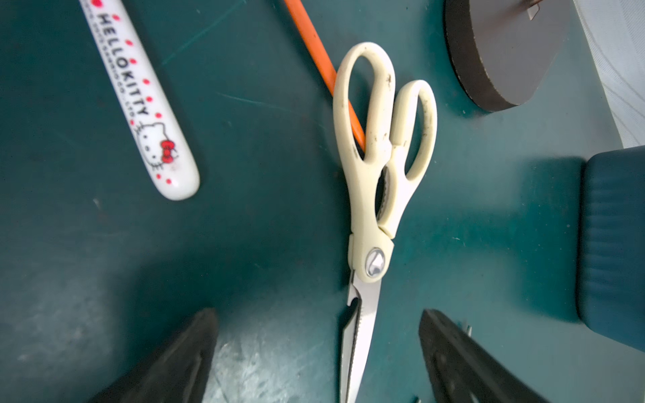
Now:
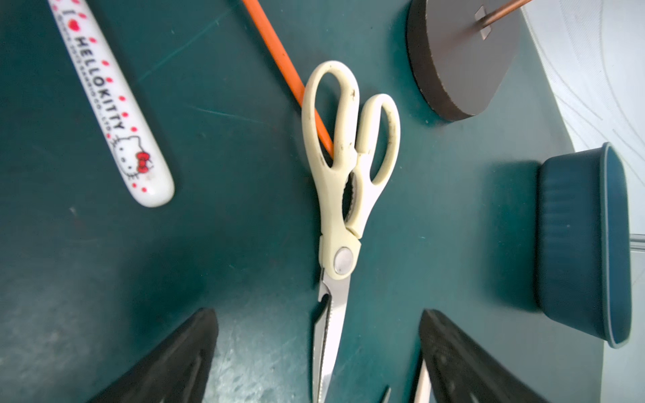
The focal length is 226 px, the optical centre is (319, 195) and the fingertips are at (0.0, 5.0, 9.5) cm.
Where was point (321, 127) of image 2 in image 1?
[353, 116]
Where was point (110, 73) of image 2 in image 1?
[134, 53]
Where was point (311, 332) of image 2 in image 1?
[339, 338]
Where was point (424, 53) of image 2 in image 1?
[466, 35]
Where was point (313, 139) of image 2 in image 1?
[346, 129]
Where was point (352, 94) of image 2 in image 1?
[388, 80]
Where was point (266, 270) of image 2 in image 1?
[292, 270]
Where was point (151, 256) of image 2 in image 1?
[174, 252]
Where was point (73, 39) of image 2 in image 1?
[95, 17]
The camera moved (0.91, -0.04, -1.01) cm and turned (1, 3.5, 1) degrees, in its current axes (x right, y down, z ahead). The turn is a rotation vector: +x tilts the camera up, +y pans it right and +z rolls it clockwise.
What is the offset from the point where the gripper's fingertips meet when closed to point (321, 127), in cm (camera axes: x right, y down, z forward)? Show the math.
Same point in image 1: (353, 116)
Lens distortion: small
Corrected for the turn = (353, 116) rotated by (-1, -3.5, -1) degrees = (338, 120)
Disparity in x = 338 − 321 = 17 px
Pixels from centre = 338 − 319 = 19 px
Depth = (focal length × move right − pixels from centre × move ahead) ÷ disparity = (226 × 0.91 − 19 × (-1.01)) ÷ 17 = (205.66 − (-19.19)) ÷ 17 = 224.85 ÷ 17 = 13.2 cm
Right of the camera ≈ 0.2 cm
Down from the camera ≈ -3.7 cm
From the fingertips = (right, down, depth) − fingertips = (0.2, -3.7, 13.2) − (0.0, 5.0, 9.5) = (0.2, -8.7, 3.7) cm
Between the fingers? no
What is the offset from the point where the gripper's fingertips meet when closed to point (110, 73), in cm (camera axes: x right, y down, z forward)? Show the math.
Same point in image 1: (134, 53)
Lens distortion: small
Corrected for the turn = (134, 53) rotated by (-1, -3.5, -1) degrees = (109, 54)
Disparity in y = 54 − 73 = -19 px
Pixels from centre = 54 − 195 = -141 px
Depth = (focal length × move down − pixels from centre × move ahead) ÷ disparity = (226 × (-0.04) − (-141) × (-1.01)) ÷ (-19) = (-9.04 − 142.41) ÷ (-19) = -151.45 ÷ (-19) = 8.0 cm
Right of the camera ≈ -7.4 cm
Down from the camera ≈ -4.0 cm
From the fingertips = (right, down, depth) − fingertips = (-7.4, -4.0, 8.0) − (0.0, 5.0, 9.5) = (-7.4, -9.0, -1.5) cm
Between the fingers? no
